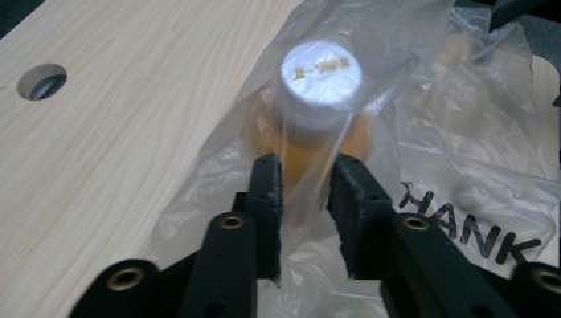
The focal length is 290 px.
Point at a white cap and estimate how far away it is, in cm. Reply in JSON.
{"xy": [314, 102], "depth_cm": 8.2}
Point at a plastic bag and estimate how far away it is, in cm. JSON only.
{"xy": [478, 182], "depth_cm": 23.9}
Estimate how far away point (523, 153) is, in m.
0.272
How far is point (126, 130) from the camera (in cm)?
27.8
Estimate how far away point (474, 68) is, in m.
0.303
